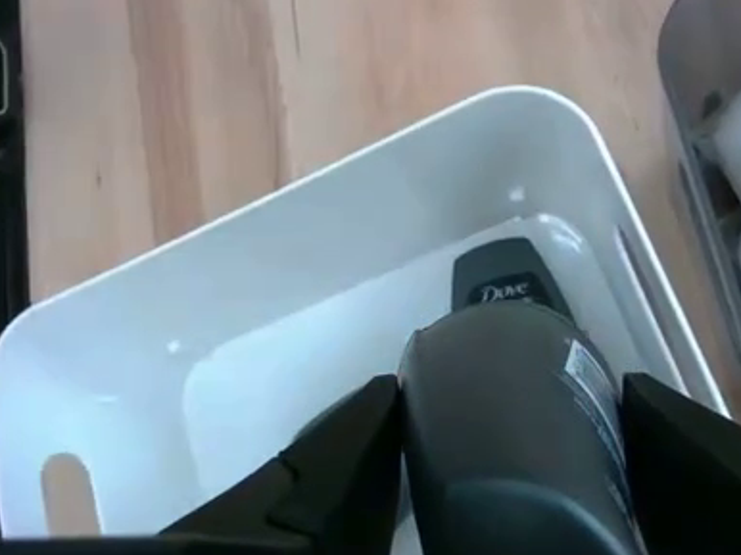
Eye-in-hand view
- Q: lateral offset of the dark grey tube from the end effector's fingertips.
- Left by 0.4 centimeters.
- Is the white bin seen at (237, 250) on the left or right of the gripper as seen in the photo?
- Left.
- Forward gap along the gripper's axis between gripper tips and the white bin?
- About 9.0 centimeters.
